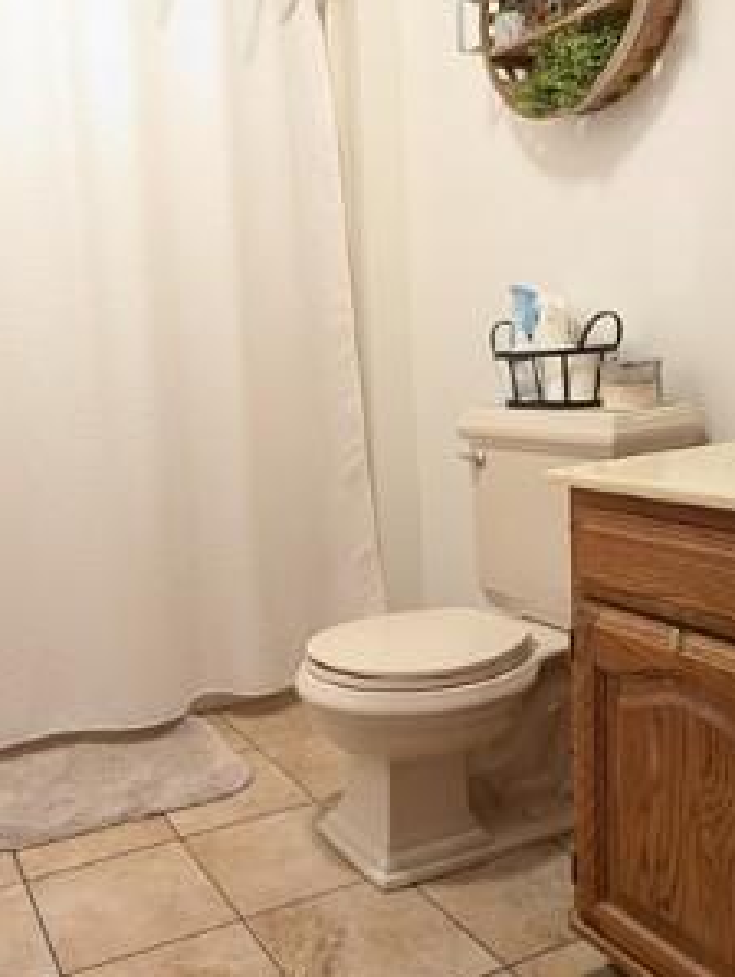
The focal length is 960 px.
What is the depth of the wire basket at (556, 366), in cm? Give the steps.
Edges: (489, 348), (621, 348)
True span ≈ 26.9 cm
Span in pixels = 621 - 489 = 132 px
Depth = focal length × true span / span in pixels = 960 × 26.9 / 132 = 195.6 cm
